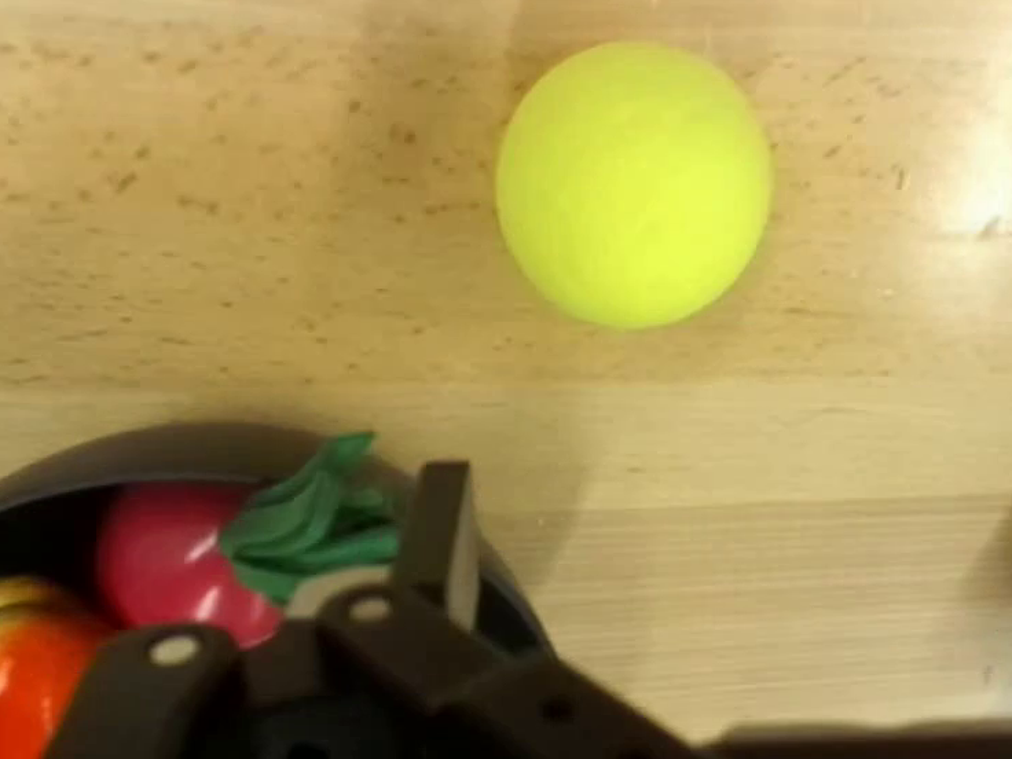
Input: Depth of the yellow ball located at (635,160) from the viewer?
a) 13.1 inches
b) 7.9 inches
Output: b)
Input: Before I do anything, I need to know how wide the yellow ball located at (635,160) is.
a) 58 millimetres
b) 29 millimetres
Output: a)
